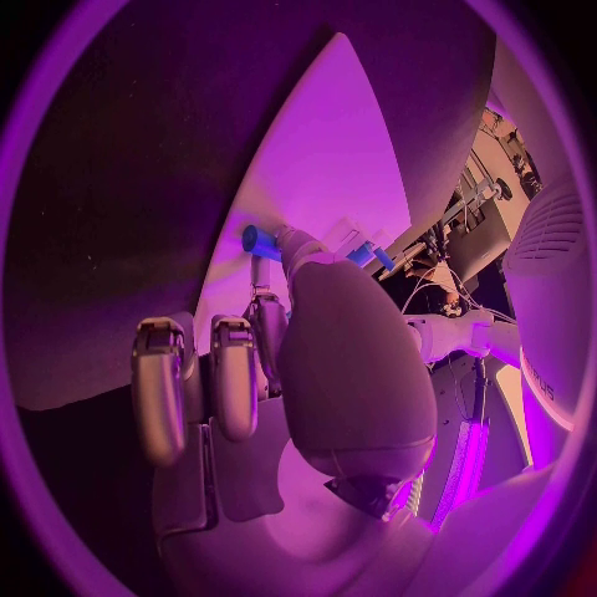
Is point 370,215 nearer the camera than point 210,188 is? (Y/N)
N
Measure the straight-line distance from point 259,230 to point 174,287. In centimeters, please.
about 7.9cm
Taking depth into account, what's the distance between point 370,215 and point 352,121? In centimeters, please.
about 12.3cm
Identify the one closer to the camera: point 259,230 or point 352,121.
point 352,121
